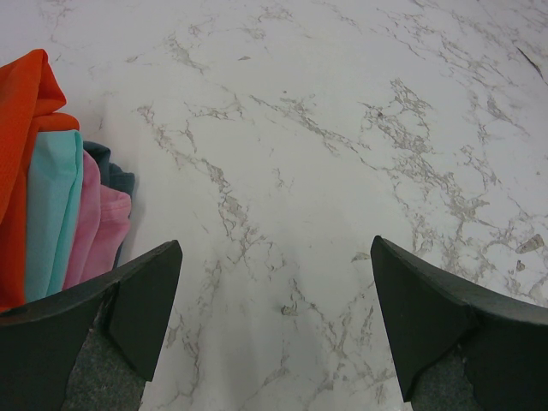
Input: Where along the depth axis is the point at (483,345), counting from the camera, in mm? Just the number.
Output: 69
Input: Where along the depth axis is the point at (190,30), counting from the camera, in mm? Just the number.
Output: 355
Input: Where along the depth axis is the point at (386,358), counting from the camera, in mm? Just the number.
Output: 199
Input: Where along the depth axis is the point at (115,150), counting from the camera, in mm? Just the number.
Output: 271
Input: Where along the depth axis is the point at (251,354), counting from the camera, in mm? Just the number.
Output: 198
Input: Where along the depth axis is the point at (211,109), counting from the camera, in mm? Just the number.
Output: 297
